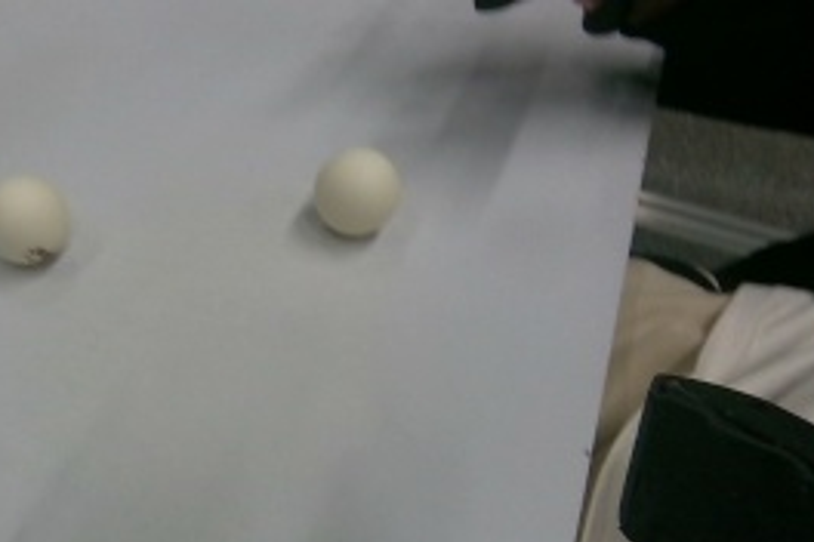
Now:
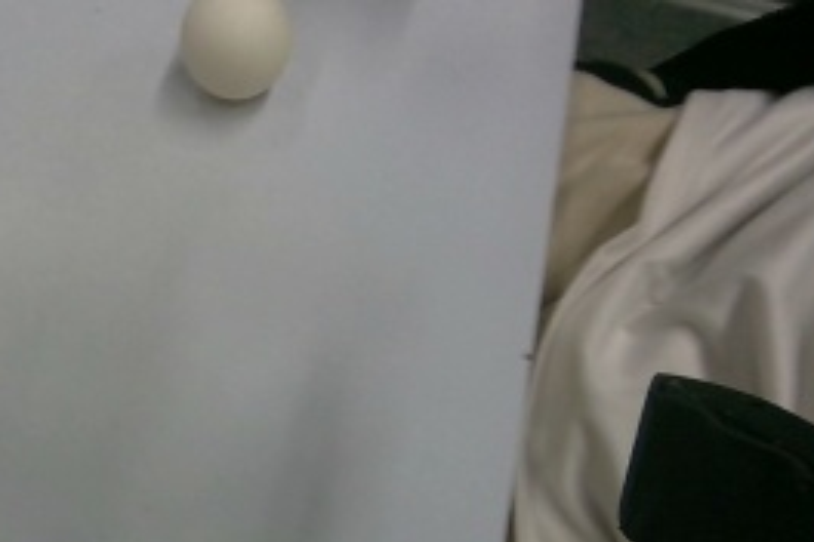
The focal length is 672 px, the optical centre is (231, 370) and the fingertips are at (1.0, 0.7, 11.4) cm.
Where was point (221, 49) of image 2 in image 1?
[344, 192]
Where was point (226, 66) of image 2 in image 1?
[346, 205]
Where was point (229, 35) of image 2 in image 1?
[352, 181]
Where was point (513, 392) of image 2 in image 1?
[573, 487]
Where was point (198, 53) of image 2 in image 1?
[326, 196]
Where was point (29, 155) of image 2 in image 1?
[184, 256]
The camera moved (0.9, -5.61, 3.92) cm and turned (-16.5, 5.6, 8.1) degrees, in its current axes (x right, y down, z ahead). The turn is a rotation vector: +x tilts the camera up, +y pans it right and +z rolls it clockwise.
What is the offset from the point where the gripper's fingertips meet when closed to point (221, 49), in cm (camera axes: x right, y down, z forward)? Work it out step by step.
Same point in image 1: (344, 192)
Lens distortion: small
Without the rotation = (344, 192) rotated by (16.5, -5.6, -8.1) degrees = (243, -47)
Disparity in y = -47 - 49 = -96 px
Pixels from centre = -47 - 370 = -417 px
Depth = (focal length · move down - pixels from centre · move ahead) / disparity = (672 · (-5.61) - (-417) · 3.92) / (-96) = (-3769.92 - (-1634.64)) / (-96) = -2135.28 / (-96) = 22.2 cm
Right of the camera = (x - centre x) · depth / focal length = (221 - 231) · 22.2 / 672 = -0.3 cm
Down from the camera = (y - centre y) · depth / focal length = (49 - 370) · 22.2 / 672 = -10.6 cm
From the fingertips = (right, down, depth) - fingertips = (-0.3, -10.6, 22.2) - (1.0, 0.7, 11.4) = (-1.3, -11.3, 10.8) cm
Between the fingers? no
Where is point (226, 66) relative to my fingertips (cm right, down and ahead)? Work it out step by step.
Same point in image 1: (346, 205)
Lens distortion: small
Without the rotation = (346, 205) rotated by (16.5, -5.6, -8.1) degrees = (247, -31)
Disparity in y = -31 - 66 = -97 px
Pixels from centre = -31 - 370 = -401 px
Depth = (focal length · move down - pixels from centre · move ahead) / disparity = (672 · (-5.61) - (-401) · 3.92) / (-97) = (-3769.92 - (-1571.92)) / (-97) = -2198 / (-97) = 22.7 cm
Right of the camera = (x - centre x) · depth / focal length = (226 - 231) · 22.7 / 672 = -0.2 cm
Down from the camera = (y - centre y) · depth / focal length = (66 - 370) · 22.7 / 672 = -10.3 cm
From the fingertips = (right, down, depth) - fingertips = (-0.2, -10.3, 22.7) - (1.0, 0.7, 11.4) = (-1.2, -11.0, 11.3) cm
Between the fingers? no
